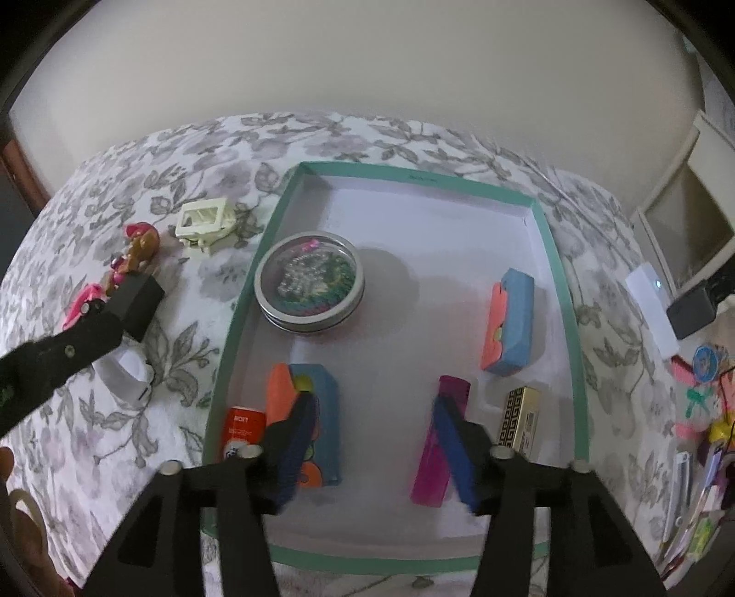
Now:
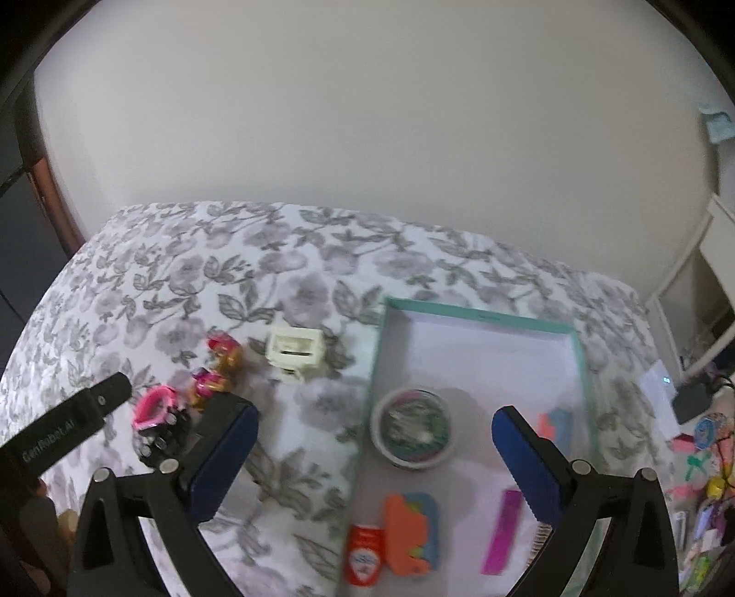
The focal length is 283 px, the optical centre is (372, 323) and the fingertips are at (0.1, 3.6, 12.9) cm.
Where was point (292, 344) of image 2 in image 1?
[200, 217]
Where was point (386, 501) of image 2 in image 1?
[271, 376]
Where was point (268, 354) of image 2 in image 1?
[176, 231]
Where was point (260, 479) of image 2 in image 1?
[154, 361]
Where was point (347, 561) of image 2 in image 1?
[220, 456]
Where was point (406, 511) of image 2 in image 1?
[290, 387]
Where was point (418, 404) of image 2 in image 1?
[316, 254]
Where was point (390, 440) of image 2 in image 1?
[276, 295]
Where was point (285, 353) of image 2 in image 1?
[191, 226]
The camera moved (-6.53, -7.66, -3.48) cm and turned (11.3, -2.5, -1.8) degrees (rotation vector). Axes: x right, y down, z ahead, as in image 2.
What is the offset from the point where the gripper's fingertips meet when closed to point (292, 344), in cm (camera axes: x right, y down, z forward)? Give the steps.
In image 1: (200, 217)
Lens distortion: too large to triangulate
Depth ~ 26.2 cm
Right of the camera ~ -7.6 cm
Down from the camera ~ 2.0 cm
Offset = (right, down, depth) - fingertips = (-7.6, 2.0, 26.2) - (0.1, 3.6, 12.9) = (-7.7, -1.6, 13.3) cm
Between the fingers? no
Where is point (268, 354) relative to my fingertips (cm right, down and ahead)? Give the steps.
In image 1: (176, 231)
Lens distortion: too large to triangulate
Depth ~ 25.4 cm
Right of the camera ~ -9.9 cm
Down from the camera ~ 2.9 cm
Offset = (right, down, depth) - fingertips = (-9.9, 2.9, 25.4) - (0.1, 3.6, 12.9) = (-10.0, -0.7, 12.5) cm
Between the fingers? no
